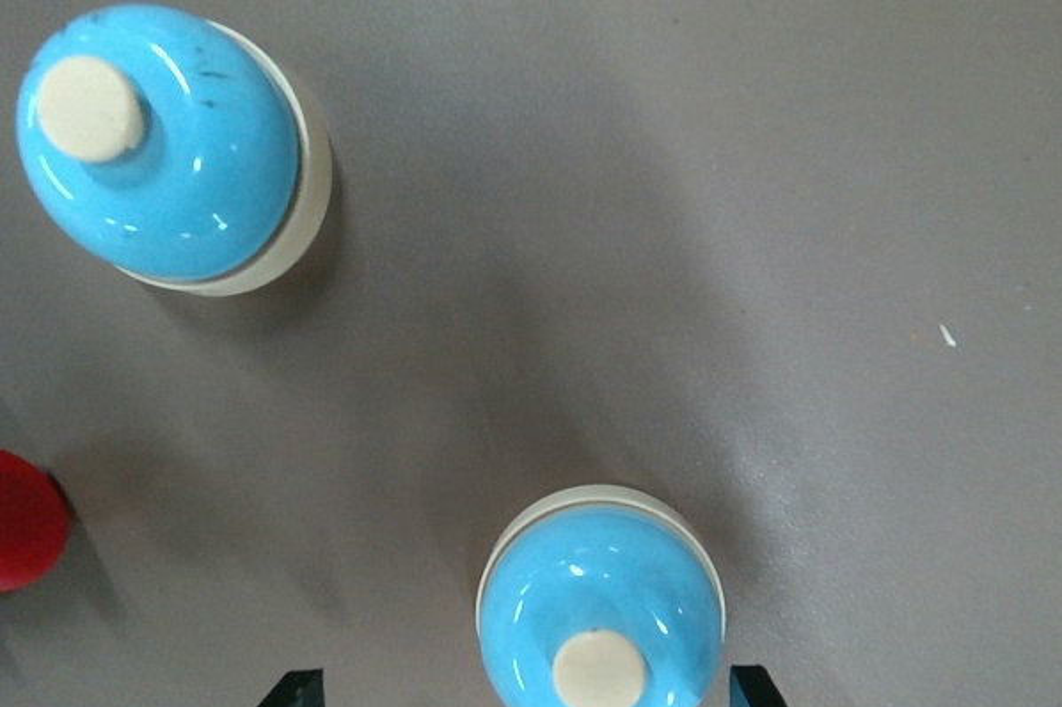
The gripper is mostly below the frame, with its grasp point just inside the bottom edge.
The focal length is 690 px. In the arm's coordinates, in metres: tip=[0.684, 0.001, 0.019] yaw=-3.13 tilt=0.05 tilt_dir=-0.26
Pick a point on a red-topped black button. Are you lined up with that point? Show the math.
Red-topped black button: at (22, 521)
Spot straight below the gripper: (527, 679)
Offset right in the picture ≈ -0.128 m
Offset up in the picture ≈ 0.037 m
Picture right, in the arm's axes = (cos(yaw), sin(yaw)) = (cos(-3.13), sin(-3.13)) = (-1.000, -0.012)
Picture up, in the arm's axes = (-sin(yaw), cos(yaw)) = (0.012, -1.000)
Move = offset right × picture right + offset up × picture up = -0.128 × (-1.000, -0.012) + 0.037 × (0.012, -1.000) = (0.128, -0.035) m
New position = tip + move = (0.684, 0.001) + (0.128, -0.035) = (0.812, -0.034) m
Distance to move = √(0.128² + (-0.035)²) = 0.133 m
Lined up (within 0.02 m)? 0.133 ≥ 0.02, so no
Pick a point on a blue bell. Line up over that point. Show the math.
Blue bell: at (599, 622)
Spot straight below the gripper: (527, 679)
Offset right in the picture ≈ 0.018 m
Offset up in the picture ≈ 0.020 m
Picture right, in the arm's axes = (cos(yaw), sin(yaw)) = (cos(-3.13), sin(-3.13)) = (-1.000, -0.012)
Picture up, in the arm's axes = (-sin(yaw), cos(yaw)) = (0.012, -1.000)
Move = offset right × picture right + offset up × picture up = 0.018 × (-1.000, -0.012) + 0.020 × (0.012, -1.000) = (-0.018, -0.020) m
New position = tip + move = (0.684, 0.001) + (-0.018, -0.020) = (0.666, -0.019) m
Distance to move = √((-0.018)² + (-0.020)²) = 0.027 m
Lined up before the move (within 0.02 m)? 0.027 ≥ 0.02, so no
